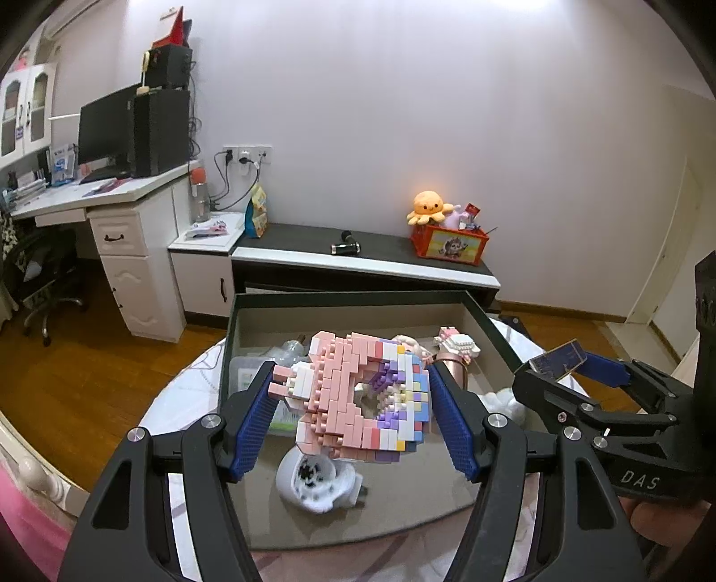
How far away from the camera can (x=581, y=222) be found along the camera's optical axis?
1326 mm

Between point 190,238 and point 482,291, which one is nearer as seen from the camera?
point 190,238

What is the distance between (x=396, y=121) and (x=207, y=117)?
90.3cm

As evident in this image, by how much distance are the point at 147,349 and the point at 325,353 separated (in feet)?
4.479

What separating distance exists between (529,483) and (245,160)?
55.93 inches

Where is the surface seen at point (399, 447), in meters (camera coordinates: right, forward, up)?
(0.017, 0.085, -0.053)

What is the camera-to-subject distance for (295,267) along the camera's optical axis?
105.8 centimetres

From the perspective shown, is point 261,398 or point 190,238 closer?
point 261,398

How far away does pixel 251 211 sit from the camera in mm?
1106

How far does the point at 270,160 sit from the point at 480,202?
3.572 feet

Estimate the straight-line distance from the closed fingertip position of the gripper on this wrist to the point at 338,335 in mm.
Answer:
185

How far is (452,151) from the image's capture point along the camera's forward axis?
1.145 meters

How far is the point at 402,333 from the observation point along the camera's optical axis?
0.333 metres

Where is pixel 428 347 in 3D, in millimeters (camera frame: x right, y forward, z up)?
(94, 323, -65)

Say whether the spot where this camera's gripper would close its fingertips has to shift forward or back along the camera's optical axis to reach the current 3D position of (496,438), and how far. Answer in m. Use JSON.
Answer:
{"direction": "back", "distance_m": 0.067}

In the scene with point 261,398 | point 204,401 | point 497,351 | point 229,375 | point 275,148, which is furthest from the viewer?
point 275,148

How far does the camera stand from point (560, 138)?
103.2 centimetres

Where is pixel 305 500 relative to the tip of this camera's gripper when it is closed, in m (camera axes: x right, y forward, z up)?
(-0.027, 0.000, -0.089)

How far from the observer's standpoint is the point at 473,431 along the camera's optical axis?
0.222 ft

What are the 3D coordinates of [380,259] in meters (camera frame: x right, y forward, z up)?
(0.121, 1.152, 0.147)

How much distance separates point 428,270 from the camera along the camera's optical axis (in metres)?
1.149

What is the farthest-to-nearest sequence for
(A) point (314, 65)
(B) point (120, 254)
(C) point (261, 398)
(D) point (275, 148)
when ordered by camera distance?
(D) point (275, 148), (A) point (314, 65), (B) point (120, 254), (C) point (261, 398)

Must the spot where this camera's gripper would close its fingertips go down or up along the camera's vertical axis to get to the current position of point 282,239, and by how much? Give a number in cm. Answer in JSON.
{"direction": "up", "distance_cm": 27.9}

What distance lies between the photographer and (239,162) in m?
1.135

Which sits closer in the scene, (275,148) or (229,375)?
(229,375)

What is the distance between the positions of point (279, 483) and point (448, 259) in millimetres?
1245

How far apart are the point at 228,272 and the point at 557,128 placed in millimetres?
1862
